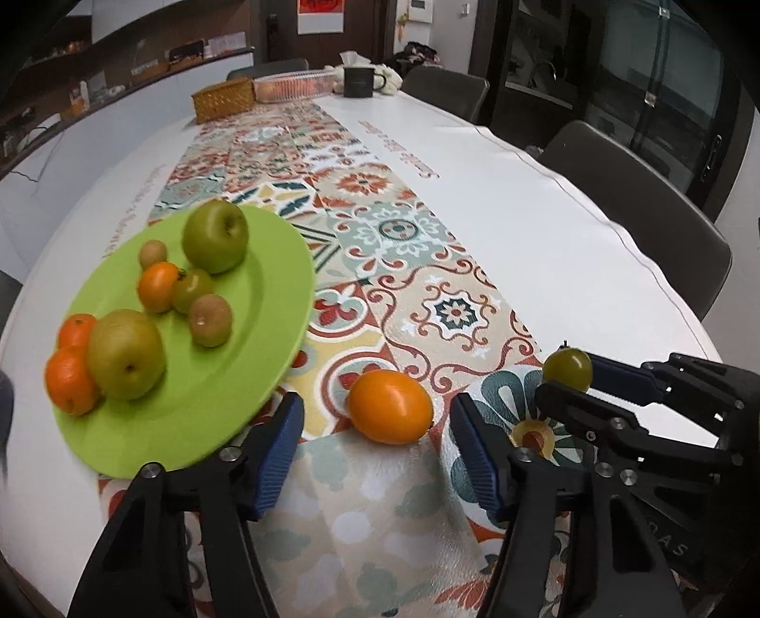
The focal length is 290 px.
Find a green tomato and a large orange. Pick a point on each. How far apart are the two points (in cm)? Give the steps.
Green tomato: at (568, 365), depth ≈ 11.7 cm
Large orange: at (389, 406), depth ≈ 11.5 cm
Gap across the image ≈ 8.8 cm
Depth gap = 11.7 − 11.5 = 0.2 cm
Total distance = √(gap across the image² + depth gap²) = √(8.8² + 0.2²) = 8.8 cm
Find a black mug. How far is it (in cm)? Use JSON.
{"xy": [360, 78], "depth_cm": 58.5}
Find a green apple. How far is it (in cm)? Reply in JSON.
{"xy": [214, 235], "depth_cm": 15.8}
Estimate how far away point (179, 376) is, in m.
0.139
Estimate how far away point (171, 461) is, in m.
0.097
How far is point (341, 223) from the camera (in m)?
0.235
